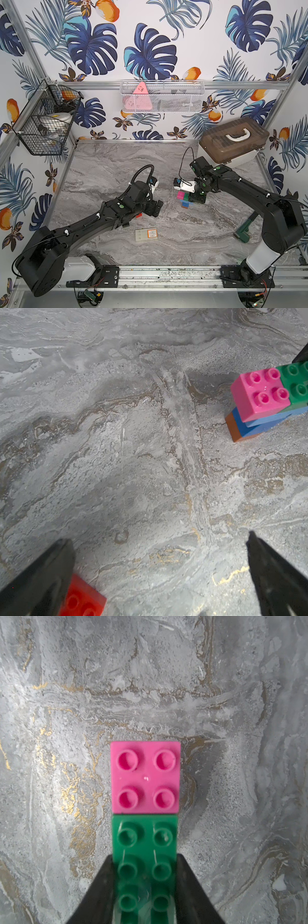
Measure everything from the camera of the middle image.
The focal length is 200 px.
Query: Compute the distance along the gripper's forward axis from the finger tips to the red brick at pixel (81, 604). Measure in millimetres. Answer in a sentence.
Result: Counting only the direction the gripper points, the red brick at pixel (81, 604) is ahead of the jaw tips by 25 mm.
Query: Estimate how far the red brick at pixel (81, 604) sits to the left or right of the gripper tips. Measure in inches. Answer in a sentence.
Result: For the fingers to line up with the red brick at pixel (81, 604), the hand should shift 2.6 in to the left.
